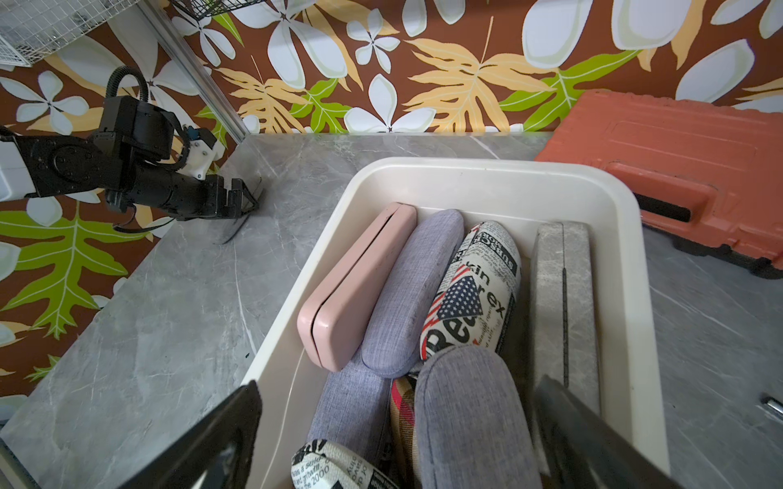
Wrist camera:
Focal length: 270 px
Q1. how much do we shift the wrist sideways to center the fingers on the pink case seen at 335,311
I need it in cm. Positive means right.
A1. -3.9

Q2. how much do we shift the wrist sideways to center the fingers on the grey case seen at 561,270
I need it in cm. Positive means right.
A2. 12.2

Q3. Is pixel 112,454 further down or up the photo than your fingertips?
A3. down

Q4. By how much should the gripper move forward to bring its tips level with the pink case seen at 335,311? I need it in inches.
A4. 3.6

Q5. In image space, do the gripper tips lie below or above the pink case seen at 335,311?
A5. below

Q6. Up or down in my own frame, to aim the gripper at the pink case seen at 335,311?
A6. down

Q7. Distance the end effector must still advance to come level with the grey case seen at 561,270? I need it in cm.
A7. 10.8

